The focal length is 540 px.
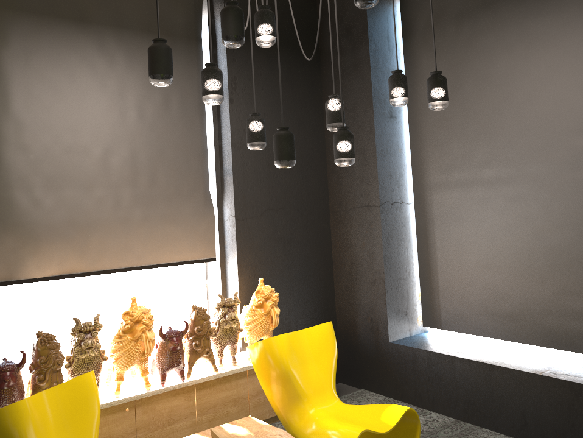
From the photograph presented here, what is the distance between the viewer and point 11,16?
12.5 feet

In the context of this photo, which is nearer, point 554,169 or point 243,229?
point 554,169

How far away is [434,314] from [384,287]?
0.55m

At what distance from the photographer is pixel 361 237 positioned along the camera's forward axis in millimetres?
5068

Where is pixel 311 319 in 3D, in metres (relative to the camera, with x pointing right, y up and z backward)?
(0.19, -0.95, -5.22)

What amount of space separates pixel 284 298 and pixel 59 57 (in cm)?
280

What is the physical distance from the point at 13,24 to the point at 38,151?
3.10ft

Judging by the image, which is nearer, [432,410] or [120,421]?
[120,421]

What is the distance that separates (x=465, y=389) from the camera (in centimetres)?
428

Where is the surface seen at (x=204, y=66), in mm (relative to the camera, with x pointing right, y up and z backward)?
(-816, 1420, -4930)

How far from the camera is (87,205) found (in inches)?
164

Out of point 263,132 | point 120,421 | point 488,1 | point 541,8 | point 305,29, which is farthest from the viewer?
point 305,29

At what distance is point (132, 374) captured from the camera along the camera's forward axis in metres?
4.06

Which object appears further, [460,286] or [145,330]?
[460,286]

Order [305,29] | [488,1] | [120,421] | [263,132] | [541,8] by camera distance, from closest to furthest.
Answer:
[263,132]
[120,421]
[541,8]
[488,1]
[305,29]

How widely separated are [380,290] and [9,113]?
335cm

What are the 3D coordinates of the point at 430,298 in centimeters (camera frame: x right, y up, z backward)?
(127, -73, -502)

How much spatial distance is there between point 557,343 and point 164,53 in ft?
11.4

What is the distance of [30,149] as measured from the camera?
3904 mm

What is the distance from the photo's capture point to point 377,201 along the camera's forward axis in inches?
192

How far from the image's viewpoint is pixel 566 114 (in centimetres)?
392

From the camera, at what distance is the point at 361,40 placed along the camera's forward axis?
4.90 metres

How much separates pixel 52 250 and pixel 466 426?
338 cm
